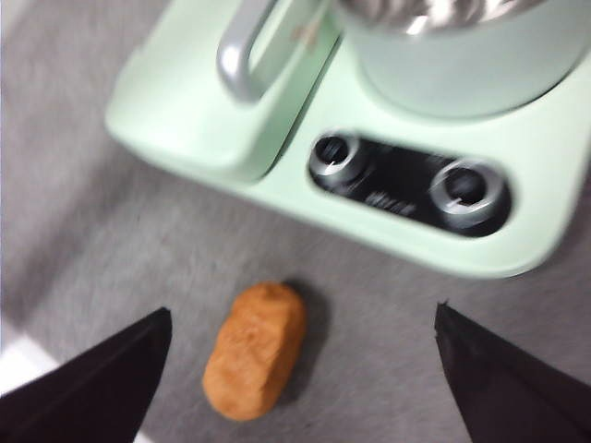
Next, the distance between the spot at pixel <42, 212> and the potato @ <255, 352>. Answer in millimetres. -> 349 mm
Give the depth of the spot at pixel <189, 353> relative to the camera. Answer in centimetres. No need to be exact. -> 34 cm
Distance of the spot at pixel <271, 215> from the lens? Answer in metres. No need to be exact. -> 0.36 m
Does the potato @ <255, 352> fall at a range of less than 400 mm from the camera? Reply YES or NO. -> YES
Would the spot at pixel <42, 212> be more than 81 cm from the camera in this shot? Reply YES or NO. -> NO
